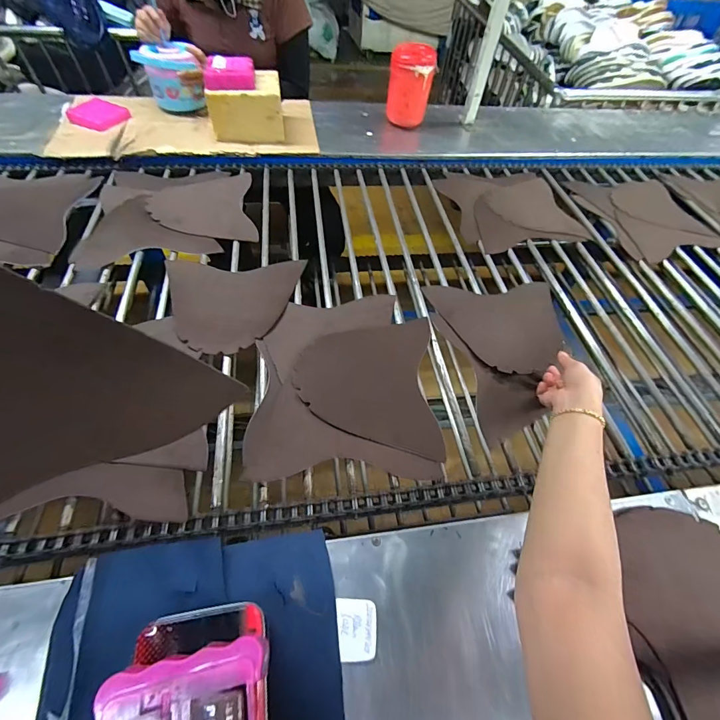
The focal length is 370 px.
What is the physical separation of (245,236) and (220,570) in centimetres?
60.7

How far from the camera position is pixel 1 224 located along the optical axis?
721 millimetres

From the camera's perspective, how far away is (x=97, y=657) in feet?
1.139

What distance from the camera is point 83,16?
1047 millimetres

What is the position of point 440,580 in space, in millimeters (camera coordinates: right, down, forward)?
(90, 249, 421)

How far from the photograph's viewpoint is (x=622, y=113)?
4.147 ft

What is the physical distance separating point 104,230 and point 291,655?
78.7cm

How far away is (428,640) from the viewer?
390 mm

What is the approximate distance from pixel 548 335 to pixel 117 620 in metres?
0.700

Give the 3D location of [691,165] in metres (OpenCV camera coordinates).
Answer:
(0.974, -0.572, 1.096)

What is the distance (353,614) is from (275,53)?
1.298m

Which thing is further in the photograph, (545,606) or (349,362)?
(349,362)

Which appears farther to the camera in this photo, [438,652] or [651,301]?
[651,301]

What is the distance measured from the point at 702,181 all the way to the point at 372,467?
4.124ft

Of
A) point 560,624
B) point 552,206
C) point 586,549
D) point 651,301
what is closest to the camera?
point 560,624

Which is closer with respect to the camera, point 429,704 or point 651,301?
point 429,704

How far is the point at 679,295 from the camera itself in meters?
0.767

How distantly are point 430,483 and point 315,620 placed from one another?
20.8 cm

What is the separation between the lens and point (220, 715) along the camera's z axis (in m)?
0.250

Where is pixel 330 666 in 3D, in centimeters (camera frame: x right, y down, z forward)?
(-2.9, 30.0, 36.6)

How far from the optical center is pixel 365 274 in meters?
1.105

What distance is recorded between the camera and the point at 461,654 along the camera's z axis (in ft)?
1.256

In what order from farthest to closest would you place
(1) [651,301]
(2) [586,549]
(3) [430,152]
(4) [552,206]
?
(3) [430,152], (4) [552,206], (1) [651,301], (2) [586,549]
